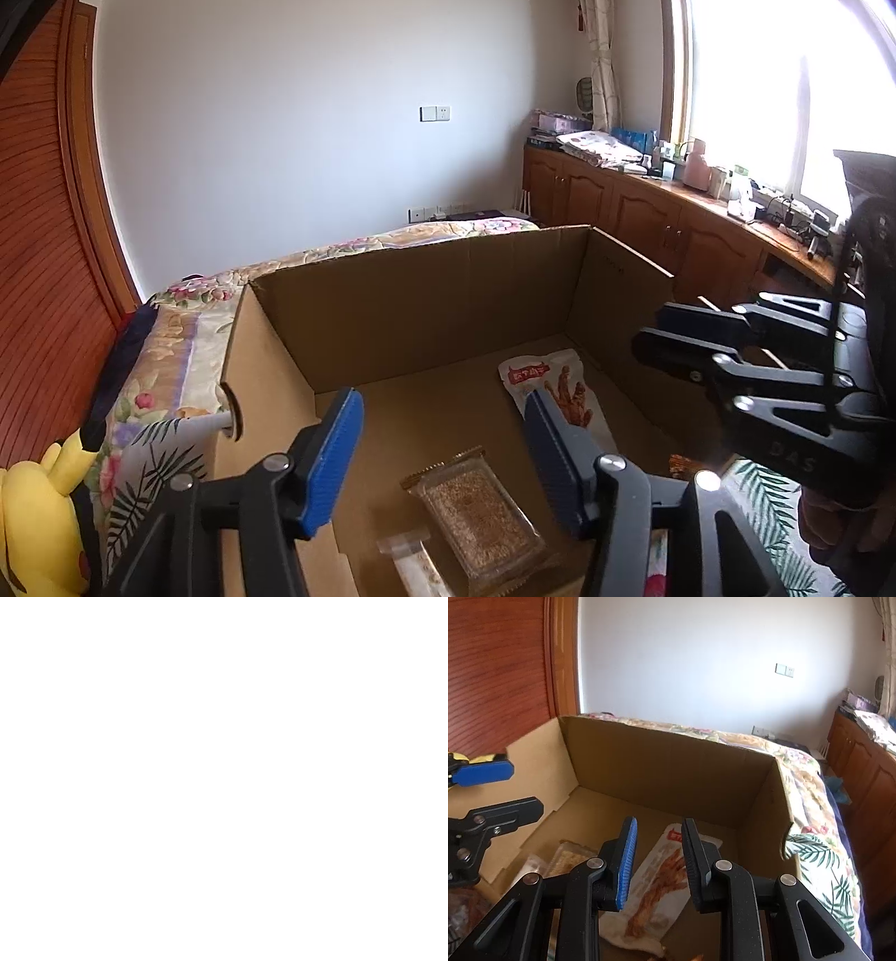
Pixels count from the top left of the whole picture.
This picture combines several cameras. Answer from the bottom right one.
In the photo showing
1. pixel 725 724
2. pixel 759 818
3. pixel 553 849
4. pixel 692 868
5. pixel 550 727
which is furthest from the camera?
pixel 725 724

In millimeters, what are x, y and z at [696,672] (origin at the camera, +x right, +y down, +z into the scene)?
(210, -863, 1592)

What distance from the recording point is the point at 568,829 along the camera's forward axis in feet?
0.881

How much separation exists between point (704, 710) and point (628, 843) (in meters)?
1.810

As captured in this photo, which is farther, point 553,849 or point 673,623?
point 673,623

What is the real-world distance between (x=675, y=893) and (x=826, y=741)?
1971mm

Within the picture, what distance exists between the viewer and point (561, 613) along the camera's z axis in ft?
3.921

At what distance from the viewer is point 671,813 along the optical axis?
30.8cm

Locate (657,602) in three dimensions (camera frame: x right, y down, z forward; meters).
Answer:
(-0.088, -1.399, 1.295)

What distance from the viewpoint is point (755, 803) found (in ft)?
0.809

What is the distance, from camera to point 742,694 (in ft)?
5.272

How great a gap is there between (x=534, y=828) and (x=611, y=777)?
140mm

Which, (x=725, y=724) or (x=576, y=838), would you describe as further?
(x=725, y=724)

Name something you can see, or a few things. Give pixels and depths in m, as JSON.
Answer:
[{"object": "floral bed", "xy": [805, 759], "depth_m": 0.978}]

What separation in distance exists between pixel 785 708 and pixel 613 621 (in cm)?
165.4

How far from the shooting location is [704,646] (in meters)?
1.451

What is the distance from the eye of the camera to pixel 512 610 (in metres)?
0.508

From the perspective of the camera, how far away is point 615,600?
1.318m
